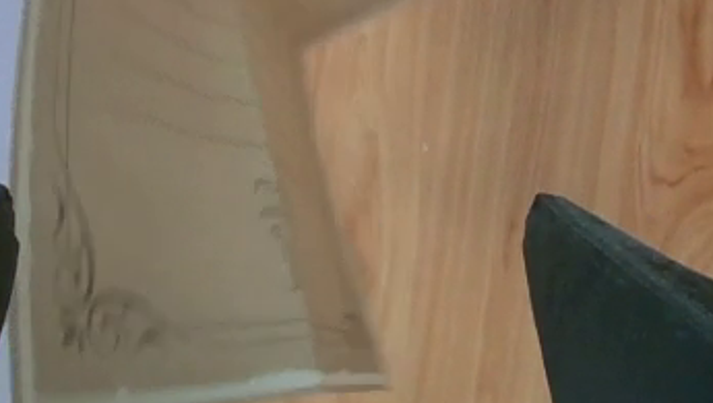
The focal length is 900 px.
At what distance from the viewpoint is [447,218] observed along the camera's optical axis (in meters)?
0.48

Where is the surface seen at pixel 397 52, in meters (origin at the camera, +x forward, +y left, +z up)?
(0.506, -0.023, 0.085)

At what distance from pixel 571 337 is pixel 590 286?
0.033 feet

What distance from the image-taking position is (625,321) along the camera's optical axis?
114 mm

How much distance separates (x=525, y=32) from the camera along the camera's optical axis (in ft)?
1.49

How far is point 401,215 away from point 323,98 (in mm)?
92

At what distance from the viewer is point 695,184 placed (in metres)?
0.40

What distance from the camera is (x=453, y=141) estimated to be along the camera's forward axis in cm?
48.0

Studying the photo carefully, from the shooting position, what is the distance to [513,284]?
458 mm

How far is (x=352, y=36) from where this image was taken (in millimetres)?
526

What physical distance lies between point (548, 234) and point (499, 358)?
1.079ft

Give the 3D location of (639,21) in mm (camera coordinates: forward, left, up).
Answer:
(418, -130, 84)

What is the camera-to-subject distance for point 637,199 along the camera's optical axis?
1.373 ft

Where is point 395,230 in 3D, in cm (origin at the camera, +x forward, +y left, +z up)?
(50.3, -2.0, -1.5)

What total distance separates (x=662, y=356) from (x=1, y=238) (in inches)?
3.78

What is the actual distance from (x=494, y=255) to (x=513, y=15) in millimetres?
122

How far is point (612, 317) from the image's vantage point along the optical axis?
117 mm
